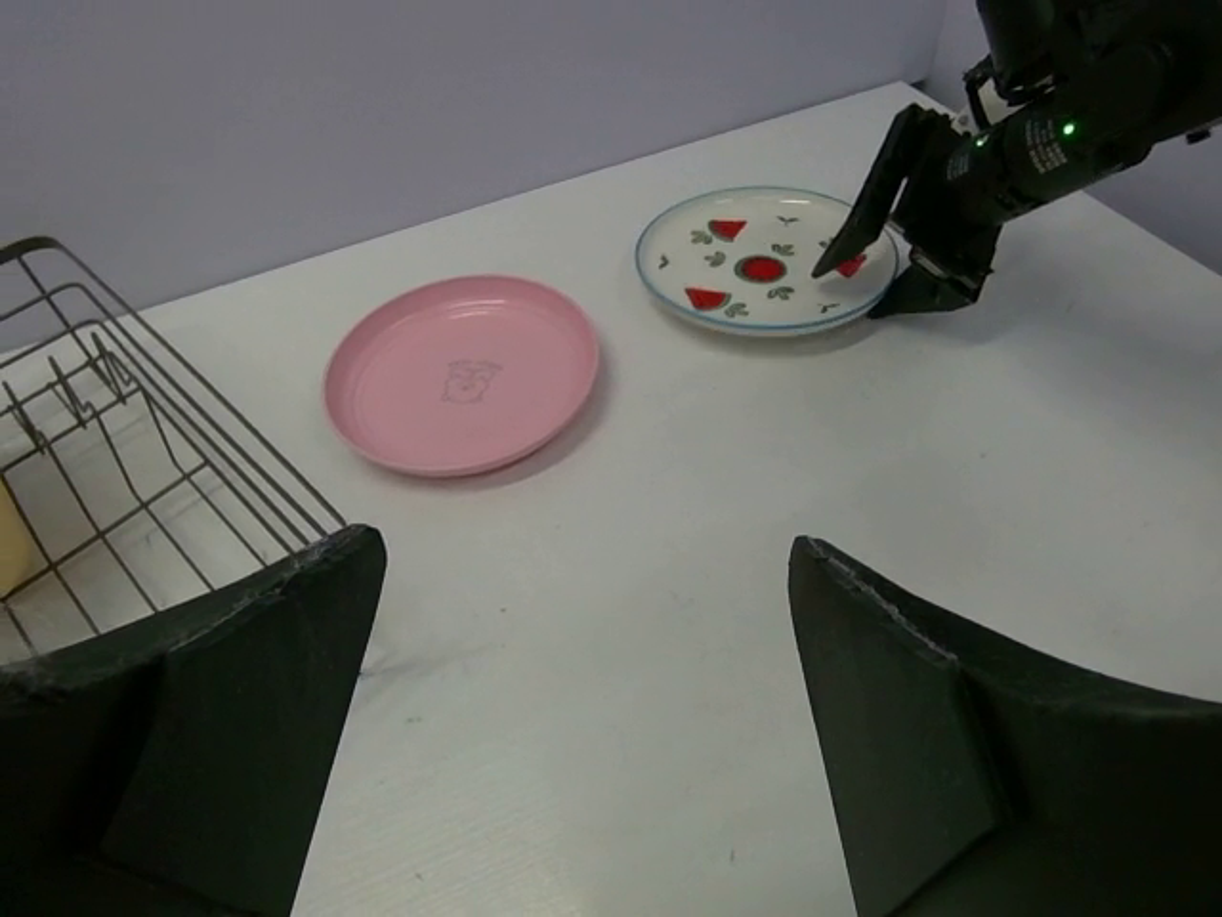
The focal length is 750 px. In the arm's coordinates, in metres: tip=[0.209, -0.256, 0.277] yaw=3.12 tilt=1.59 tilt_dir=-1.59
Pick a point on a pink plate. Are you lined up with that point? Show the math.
Pink plate: pixel (468, 371)
Spot straight below the gripper: (614, 867)
Error right in the image ~ -0.110 m
Error up in the image ~ 0.332 m
Image right, in the arm's axes = (cos(yaw), sin(yaw)) = (cos(3.12), sin(3.12)) = (-1.000, 0.022)
Image up, in the arm's axes = (-sin(yaw), cos(yaw)) = (-0.022, -1.000)
Move = error right * image right + error up * image up = -0.110 * (-1.000, 0.022) + 0.332 * (-0.022, -1.000) = (0.103, -0.334) m
Goal = tip + move = (0.209, -0.256) + (0.103, -0.334) = (0.312, -0.590) m
Length of the move = sqrt(0.103**2 + (-0.334)**2) = 0.350 m
Lined up (within 0.02 m)? 0.350 >= 0.02, so no
